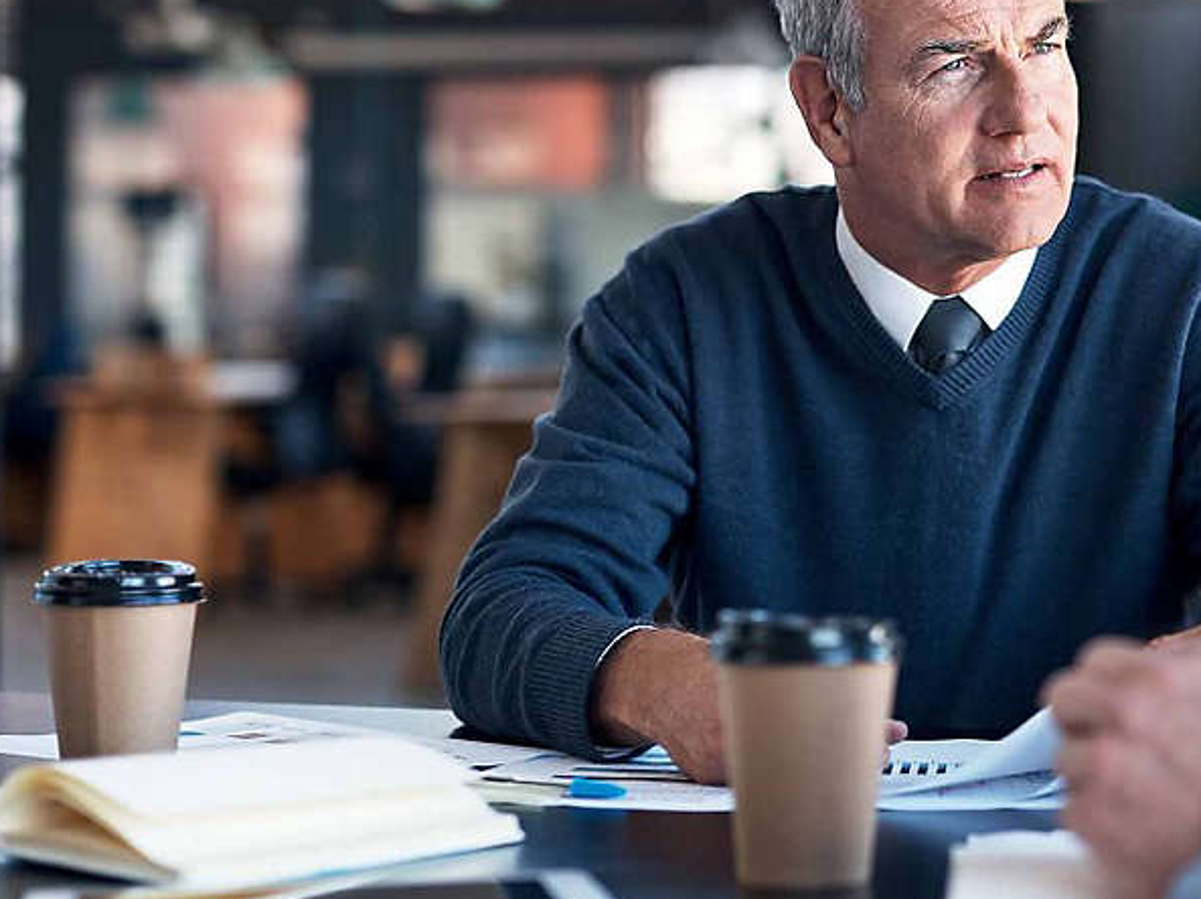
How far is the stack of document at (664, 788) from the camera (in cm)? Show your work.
Endpoints: (497, 799), (1053, 759)
Real span ≈ 31.9 cm
Span in pixels = sqrt((1053 - 497)^2 + (799 - 759)^2) = 557 px
Focal length ≈ 2440 px
Distance from the camera = focal length * real span / span in pixels = 2440 * 31.9 / 557 = 139.7 cm
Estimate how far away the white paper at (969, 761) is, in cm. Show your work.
Endpoints: (879, 792), (1057, 751)
Real span ≈ 10.4 cm
Span in pixels = sqrt((1057 - 879)^2 + (792 - 751)^2) = 183 px
Distance from the camera = focal length * real span / span in pixels = 2440 * 10.4 / 183 = 138.7 cm
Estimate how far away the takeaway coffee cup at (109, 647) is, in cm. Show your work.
Endpoints: (119, 559), (119, 756)
Real span ≈ 11.2 cm
Span in pixels = 756 - 559 = 197 px
Distance from the camera = focal length * real span / span in pixels = 2440 * 11.2 / 197 = 138.7 cm
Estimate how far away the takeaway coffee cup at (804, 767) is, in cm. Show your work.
Endpoints: (799, 614), (799, 891)
Real span ≈ 12.6 cm
Span in pixels = 891 - 614 = 277 px
Distance from the camera = focal length * real span / span in pixels = 2440 * 12.6 / 277 = 111.0 cm
